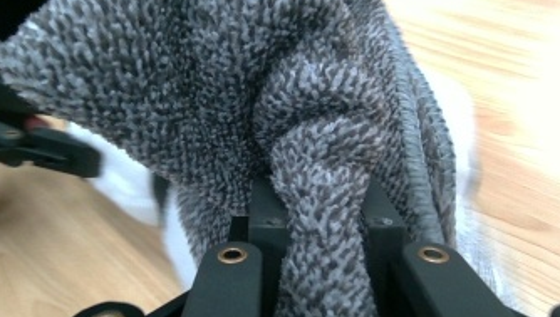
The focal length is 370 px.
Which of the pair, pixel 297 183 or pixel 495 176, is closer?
pixel 297 183

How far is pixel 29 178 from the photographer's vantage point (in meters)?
0.307

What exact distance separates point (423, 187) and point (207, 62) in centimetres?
6.5

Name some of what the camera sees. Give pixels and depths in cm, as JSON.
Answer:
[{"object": "grey terry cloth", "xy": [262, 93], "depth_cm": 8.5}]

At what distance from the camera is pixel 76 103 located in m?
0.076

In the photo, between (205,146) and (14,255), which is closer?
(205,146)

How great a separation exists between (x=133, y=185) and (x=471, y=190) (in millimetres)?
207

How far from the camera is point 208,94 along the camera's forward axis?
0.087 meters

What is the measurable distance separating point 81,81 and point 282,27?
1.71 inches

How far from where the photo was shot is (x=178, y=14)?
8.3 centimetres

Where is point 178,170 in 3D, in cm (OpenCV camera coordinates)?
(-2.6, 0.3, 9.4)

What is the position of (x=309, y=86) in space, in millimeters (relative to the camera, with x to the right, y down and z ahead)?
(6, -16, 80)

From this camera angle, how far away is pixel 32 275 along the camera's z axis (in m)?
0.250

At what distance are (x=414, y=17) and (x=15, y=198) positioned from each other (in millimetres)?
376

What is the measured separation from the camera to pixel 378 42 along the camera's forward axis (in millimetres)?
112

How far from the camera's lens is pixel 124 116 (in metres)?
0.081

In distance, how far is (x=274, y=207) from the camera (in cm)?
8.3

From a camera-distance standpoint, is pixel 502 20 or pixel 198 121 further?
pixel 502 20
